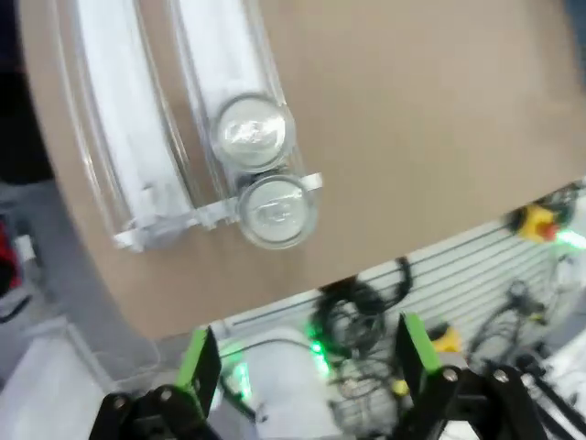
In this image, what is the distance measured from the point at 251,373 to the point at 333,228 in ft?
1.001

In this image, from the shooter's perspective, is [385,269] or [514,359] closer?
[385,269]

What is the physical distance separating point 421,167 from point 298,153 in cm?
16.2

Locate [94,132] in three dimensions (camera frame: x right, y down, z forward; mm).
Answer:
(-227, -116, 306)

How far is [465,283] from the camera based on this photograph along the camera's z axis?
0.657m

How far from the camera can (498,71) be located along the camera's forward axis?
1.236 feet

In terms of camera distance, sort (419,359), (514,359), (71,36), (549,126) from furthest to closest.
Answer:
(514,359)
(549,126)
(71,36)
(419,359)

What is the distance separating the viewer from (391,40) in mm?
340

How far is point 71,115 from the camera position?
0.293m

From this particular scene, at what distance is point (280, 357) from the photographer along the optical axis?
533mm

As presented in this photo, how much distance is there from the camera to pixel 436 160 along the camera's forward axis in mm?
400

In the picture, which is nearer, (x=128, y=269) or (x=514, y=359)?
(x=128, y=269)

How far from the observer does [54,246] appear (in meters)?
1.178

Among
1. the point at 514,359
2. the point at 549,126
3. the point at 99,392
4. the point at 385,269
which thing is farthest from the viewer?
the point at 99,392

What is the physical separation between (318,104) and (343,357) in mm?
447

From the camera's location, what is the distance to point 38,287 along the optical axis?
1.212 metres

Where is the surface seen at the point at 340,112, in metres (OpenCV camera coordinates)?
(0.046, -0.142, 0.357)

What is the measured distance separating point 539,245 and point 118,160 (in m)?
0.879

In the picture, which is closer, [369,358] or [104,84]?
[104,84]

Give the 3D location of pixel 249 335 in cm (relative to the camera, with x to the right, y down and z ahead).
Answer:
(-9.2, 17.9, 58.3)

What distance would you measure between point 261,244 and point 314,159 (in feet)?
0.554

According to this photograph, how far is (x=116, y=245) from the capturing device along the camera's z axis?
35.3 centimetres

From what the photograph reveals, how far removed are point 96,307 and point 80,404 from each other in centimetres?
49.2
